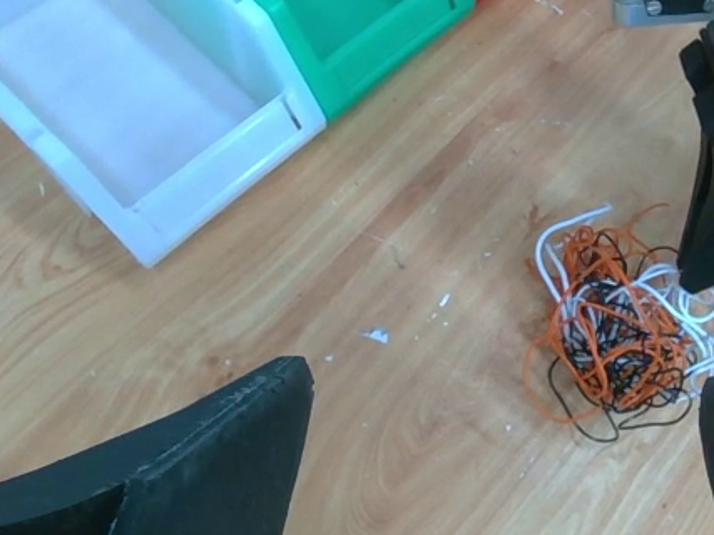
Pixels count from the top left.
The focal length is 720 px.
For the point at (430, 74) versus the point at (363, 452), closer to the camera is the point at (363, 452).
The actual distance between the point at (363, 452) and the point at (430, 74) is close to 231mm.
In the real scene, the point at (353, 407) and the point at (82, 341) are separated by 138mm, point to point.
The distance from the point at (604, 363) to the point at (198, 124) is 260mm.
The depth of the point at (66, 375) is 387mm.
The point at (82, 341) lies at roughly 393mm from the camera.
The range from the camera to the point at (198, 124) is 432mm.
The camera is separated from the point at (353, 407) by 384mm.
